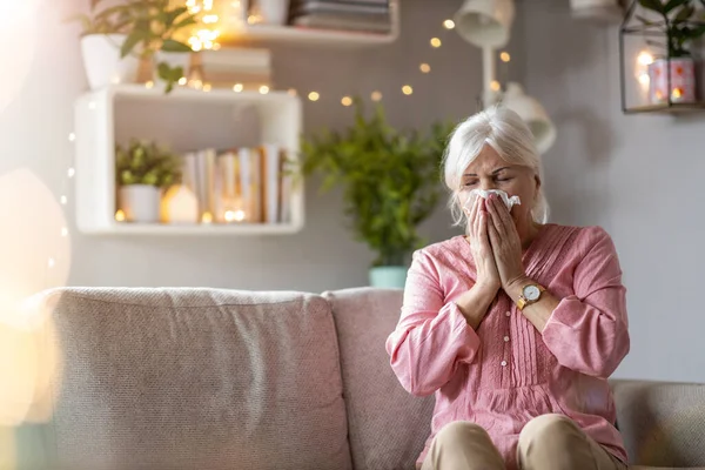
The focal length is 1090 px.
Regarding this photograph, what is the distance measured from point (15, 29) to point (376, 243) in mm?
1351

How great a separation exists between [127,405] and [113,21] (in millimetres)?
1572

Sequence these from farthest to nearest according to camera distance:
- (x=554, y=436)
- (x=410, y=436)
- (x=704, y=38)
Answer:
(x=704, y=38), (x=410, y=436), (x=554, y=436)

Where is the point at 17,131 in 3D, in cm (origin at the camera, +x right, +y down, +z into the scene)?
(-105, -33, 342)

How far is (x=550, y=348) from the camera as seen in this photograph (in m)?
2.29

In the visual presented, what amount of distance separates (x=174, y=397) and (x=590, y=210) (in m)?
2.02

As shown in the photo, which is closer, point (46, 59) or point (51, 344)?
point (51, 344)

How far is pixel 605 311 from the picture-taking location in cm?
229

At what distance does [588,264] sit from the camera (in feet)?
7.76

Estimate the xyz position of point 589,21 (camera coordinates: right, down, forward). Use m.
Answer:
(0.81, -0.73, 3.75)

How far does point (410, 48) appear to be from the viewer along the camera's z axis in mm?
4094

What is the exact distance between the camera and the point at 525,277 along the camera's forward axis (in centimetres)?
235

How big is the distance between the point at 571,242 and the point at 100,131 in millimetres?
1590

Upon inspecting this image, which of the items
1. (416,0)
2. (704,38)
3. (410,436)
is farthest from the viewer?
(416,0)

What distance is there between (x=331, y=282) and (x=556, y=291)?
1.64 m

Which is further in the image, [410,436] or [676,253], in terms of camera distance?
[676,253]

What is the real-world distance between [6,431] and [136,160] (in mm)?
1299

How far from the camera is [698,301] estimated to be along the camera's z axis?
3.47m

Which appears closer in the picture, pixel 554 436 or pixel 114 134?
pixel 554 436

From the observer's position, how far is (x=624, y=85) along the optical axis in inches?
144

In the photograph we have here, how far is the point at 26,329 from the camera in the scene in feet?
7.68

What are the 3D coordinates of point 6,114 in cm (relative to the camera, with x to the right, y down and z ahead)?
(-108, -38, 340)

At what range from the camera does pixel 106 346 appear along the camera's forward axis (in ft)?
7.71
